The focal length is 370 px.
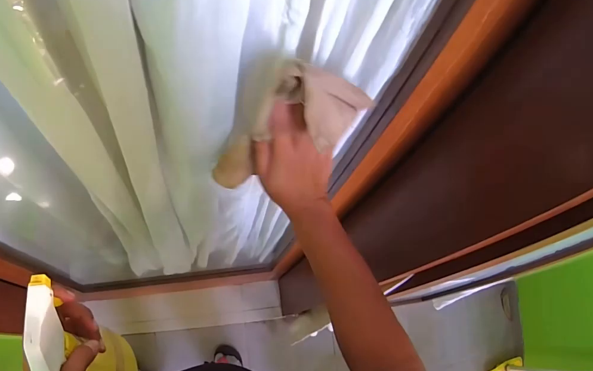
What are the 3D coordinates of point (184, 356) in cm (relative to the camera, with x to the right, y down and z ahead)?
(-37.4, 58.8, 113.1)

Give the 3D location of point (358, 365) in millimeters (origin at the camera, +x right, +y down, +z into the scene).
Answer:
(74, 183, 357)

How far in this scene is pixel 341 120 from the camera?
1.149 feet

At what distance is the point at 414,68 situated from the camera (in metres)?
0.341

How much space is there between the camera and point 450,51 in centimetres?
29.3

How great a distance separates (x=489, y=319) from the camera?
1.530 metres

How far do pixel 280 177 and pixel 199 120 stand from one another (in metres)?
0.106

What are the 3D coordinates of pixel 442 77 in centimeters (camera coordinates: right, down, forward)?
(14.5, -10.8, 32.9)

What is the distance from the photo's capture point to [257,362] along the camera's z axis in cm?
118.5

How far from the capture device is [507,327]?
1497mm

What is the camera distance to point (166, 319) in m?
1.170

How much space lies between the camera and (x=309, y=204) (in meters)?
0.415

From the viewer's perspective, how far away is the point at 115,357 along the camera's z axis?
343 mm
